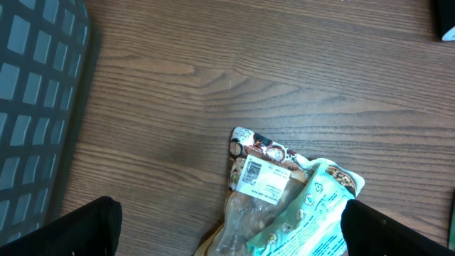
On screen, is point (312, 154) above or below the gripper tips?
above

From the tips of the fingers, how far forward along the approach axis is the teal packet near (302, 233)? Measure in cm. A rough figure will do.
8 cm

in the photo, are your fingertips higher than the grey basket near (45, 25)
no

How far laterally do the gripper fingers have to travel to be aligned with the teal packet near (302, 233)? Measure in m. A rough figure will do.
0.07 m right

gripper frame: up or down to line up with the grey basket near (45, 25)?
up

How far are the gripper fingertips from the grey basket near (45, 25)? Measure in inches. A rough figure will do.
8 in

